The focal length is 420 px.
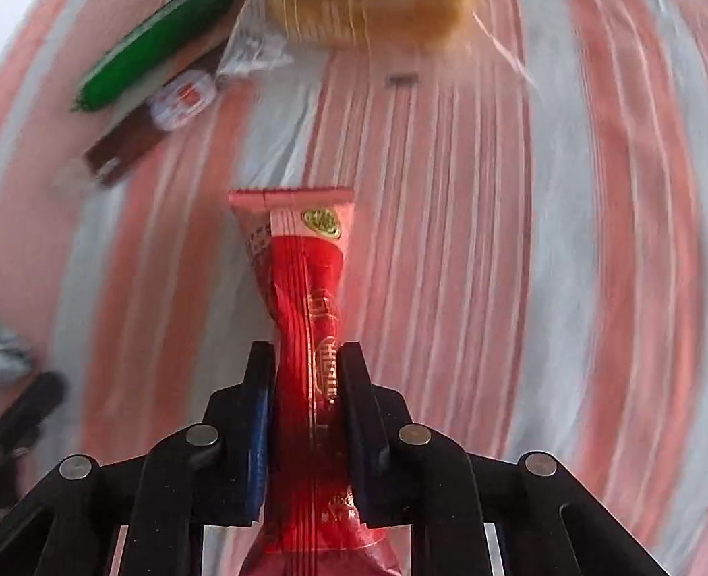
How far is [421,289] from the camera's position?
141 millimetres

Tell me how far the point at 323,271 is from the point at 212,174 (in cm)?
8.1

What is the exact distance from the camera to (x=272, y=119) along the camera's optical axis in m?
0.160

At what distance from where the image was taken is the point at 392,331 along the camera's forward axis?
141mm

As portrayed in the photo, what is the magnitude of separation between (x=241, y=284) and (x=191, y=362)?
1.40 inches

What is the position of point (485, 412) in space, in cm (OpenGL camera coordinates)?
(4.5, -4.2, -13.2)

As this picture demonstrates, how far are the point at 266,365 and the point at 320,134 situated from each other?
0.315 ft

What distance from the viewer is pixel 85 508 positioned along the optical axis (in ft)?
0.174

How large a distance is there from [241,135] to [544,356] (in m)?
0.145

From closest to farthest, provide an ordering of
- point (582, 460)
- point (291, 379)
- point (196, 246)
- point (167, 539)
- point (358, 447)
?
point (167, 539), point (358, 447), point (291, 379), point (582, 460), point (196, 246)

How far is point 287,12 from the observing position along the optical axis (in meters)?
0.115

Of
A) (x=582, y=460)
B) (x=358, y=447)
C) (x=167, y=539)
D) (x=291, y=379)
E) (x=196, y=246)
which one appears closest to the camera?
(x=167, y=539)

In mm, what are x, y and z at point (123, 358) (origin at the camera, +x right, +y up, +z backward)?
(-94, -31, -152)

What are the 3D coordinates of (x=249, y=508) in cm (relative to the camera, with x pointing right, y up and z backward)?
(-1.7, -3.9, -6.5)

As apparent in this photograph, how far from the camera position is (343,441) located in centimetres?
9.2

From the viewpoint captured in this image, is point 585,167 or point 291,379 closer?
point 291,379

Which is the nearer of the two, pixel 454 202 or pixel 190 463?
pixel 190 463

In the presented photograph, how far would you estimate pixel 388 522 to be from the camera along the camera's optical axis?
0.069m

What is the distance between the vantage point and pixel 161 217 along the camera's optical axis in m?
0.159

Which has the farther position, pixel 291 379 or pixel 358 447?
pixel 291 379

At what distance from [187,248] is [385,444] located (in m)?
0.116

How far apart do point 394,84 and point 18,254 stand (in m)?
0.208

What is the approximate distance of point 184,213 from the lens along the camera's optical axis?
158 mm
